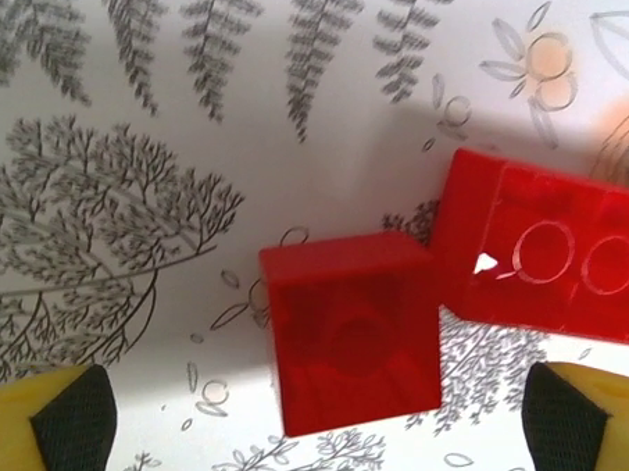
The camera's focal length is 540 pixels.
Input: Let's figure out how wide the small brick is. In m, please.
Output: Around 0.031 m
Input: Distance of the table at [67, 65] from the lens? In m, please.
Output: Around 0.103 m
